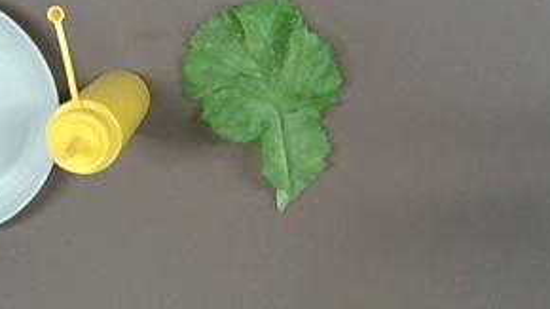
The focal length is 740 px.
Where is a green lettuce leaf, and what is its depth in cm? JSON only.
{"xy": [262, 76], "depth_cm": 56.8}
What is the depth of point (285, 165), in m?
0.57
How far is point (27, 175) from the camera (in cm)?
58.0
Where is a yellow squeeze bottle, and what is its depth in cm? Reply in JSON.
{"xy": [88, 129], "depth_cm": 43.8}
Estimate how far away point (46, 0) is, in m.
0.58
